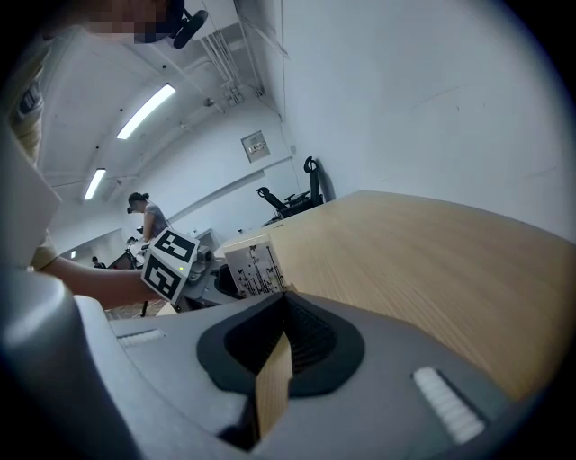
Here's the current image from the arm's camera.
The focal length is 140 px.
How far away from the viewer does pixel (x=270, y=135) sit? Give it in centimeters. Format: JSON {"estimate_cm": 231.4}
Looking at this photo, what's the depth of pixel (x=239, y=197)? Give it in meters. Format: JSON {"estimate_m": 2.765}
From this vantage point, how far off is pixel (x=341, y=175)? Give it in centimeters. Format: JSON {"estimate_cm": 99.7}
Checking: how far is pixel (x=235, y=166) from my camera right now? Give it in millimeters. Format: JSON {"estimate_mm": 2511}
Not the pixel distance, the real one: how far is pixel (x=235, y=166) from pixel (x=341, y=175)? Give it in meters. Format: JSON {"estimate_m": 2.246}
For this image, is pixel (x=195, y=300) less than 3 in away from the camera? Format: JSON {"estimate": false}
